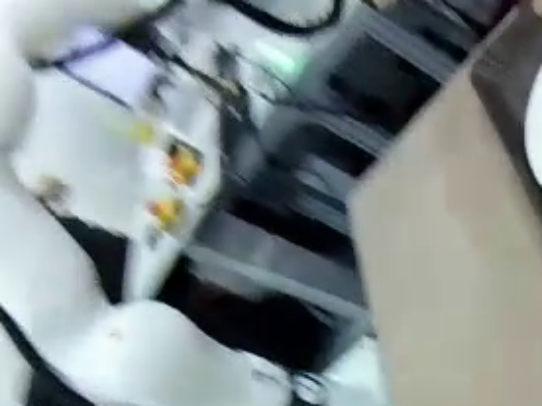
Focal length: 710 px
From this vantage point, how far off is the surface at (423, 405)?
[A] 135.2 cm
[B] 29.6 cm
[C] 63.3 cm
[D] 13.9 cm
C
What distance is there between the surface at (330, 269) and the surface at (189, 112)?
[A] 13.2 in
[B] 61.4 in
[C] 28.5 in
C
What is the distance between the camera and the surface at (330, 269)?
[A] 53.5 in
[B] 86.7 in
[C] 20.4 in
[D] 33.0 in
B
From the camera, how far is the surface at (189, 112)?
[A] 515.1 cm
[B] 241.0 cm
B
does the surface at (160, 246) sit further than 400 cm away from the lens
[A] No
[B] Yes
A
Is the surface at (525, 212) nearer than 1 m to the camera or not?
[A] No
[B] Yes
B
